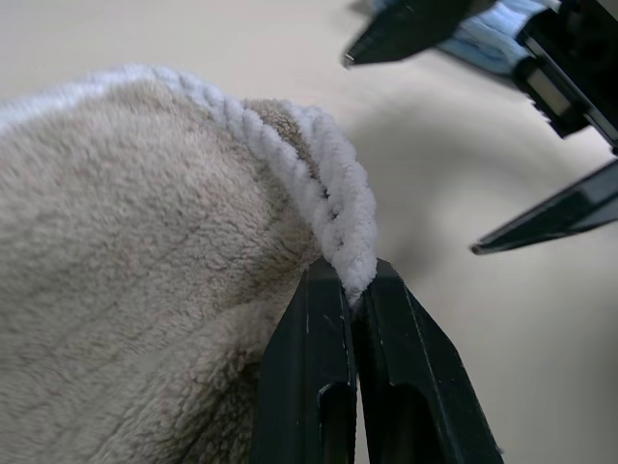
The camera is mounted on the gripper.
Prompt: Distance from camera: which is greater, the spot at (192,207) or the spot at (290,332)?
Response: spot at (192,207)

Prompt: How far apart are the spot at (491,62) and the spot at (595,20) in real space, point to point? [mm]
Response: 218

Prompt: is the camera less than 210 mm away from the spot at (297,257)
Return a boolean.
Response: True

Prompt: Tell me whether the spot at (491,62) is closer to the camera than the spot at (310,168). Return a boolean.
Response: False

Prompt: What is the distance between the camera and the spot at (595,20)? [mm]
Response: 119

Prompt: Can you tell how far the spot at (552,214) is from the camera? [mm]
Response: 110

